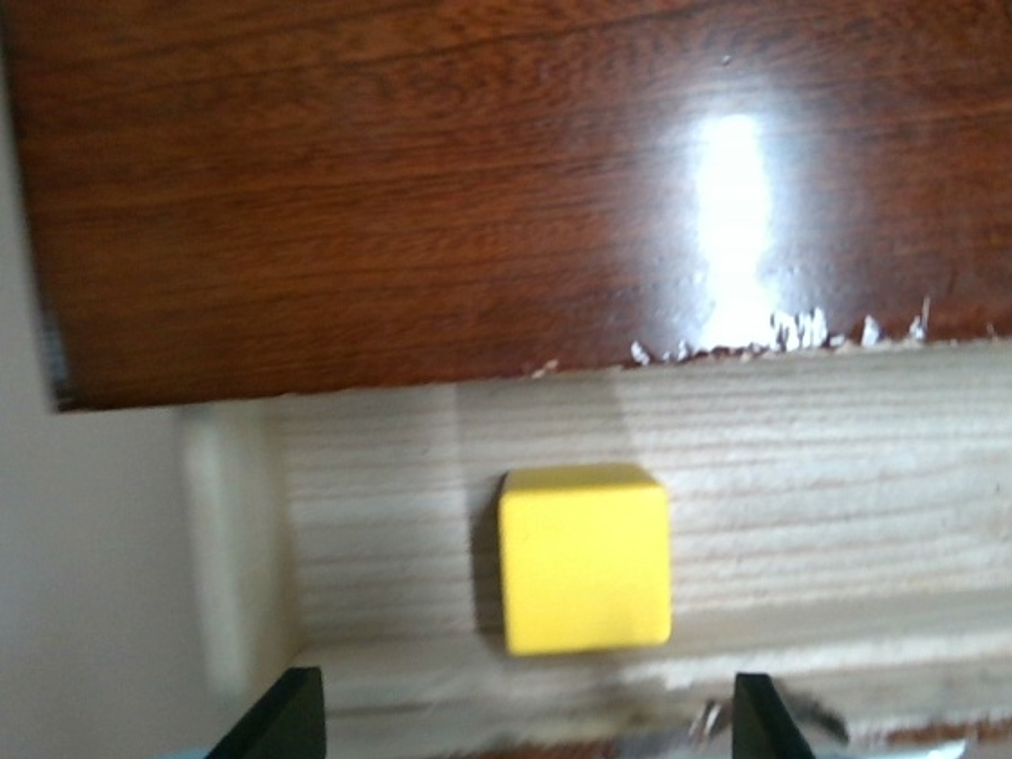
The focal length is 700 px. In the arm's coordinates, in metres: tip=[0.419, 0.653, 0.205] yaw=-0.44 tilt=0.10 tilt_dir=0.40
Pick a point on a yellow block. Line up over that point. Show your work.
Yellow block: pixel (583, 527)
Going straight down, the gripper lands at: (534, 627)
Error right in the picture ~ 0.015 m
Error up in the picture ~ 0.031 m
Picture right, in the arm's axes = (cos(yaw), sin(yaw)) = (cos(-0.44), sin(-0.44)) = (0.905, -0.426)
Picture up, in the arm's axes = (-sin(yaw), cos(yaw)) = (0.426, 0.905)
Move = error right * picture right + error up * picture up = 0.015 * (0.905, -0.426) + 0.031 * (0.426, 0.905) = (0.027, 0.022) m
New position = tip + move = (0.419, 0.653) + (0.027, 0.022) = (0.446, 0.675) m
Length of the move = sqrt(0.027**2 + 0.022**2) = 0.035 m
Already lined up (within 0.02 m)? 0.035 >= 0.02, so no
